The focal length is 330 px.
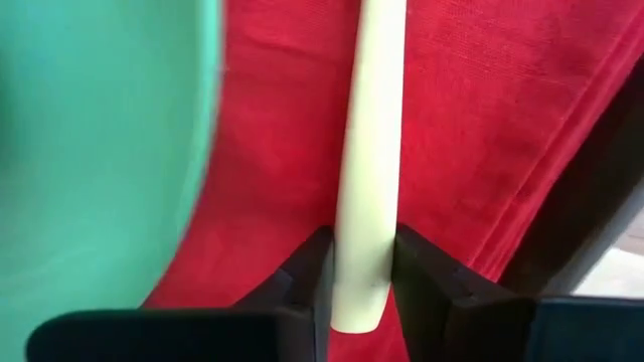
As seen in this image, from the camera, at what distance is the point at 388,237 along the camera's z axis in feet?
0.309

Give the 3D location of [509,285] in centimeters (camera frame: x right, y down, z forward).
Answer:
(6.9, 3.9, 12.3)

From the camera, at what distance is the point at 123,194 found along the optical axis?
11.3 cm

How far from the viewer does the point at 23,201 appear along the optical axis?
117 millimetres

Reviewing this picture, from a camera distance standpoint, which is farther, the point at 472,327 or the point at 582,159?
the point at 582,159

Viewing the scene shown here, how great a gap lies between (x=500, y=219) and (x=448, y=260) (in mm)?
50

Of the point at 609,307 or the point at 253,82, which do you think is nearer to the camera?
the point at 609,307

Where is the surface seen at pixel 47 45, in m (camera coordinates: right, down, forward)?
(-0.083, -0.040, 0.096)

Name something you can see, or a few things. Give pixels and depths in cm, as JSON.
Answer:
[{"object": "red napkin", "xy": [453, 121], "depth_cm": 10.1}, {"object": "cream utensil handle", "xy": [367, 132], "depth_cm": 9.2}]

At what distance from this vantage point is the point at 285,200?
11.5cm

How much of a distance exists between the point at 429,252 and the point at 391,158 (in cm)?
2.8

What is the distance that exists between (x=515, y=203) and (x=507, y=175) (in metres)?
0.011

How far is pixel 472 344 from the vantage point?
52mm

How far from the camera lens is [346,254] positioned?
9.6cm

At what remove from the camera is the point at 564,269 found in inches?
4.66

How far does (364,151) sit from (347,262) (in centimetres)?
3.3

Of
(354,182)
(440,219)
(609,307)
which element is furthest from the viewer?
(440,219)

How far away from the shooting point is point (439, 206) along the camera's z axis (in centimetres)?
11.4
